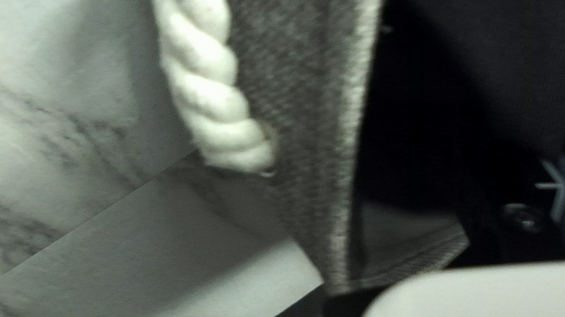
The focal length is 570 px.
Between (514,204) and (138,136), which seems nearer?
(514,204)

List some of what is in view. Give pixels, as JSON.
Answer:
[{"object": "white rope handle", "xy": [202, 24]}, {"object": "basket wall", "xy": [306, 24]}]

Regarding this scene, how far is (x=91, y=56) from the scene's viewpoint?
8.45 inches

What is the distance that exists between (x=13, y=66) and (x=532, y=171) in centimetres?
17.4

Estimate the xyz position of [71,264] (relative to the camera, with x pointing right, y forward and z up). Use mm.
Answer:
(-98, 268, -49)

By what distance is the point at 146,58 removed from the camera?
22.5cm

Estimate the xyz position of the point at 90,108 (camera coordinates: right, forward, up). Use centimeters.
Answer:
(-7.6, 22.7, 2.0)

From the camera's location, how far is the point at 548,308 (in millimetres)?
75

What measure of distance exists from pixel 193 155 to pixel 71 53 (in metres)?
0.076

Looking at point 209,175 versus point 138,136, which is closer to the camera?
point 138,136

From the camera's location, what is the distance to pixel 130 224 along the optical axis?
27.1 cm

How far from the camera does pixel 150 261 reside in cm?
29.1

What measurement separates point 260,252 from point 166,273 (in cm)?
5.5

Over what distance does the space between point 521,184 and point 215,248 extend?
208 mm

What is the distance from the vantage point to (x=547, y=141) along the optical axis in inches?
5.15

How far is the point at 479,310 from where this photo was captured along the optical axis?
2.95 inches

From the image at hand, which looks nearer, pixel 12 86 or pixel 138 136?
pixel 12 86

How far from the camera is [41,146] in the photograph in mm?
226
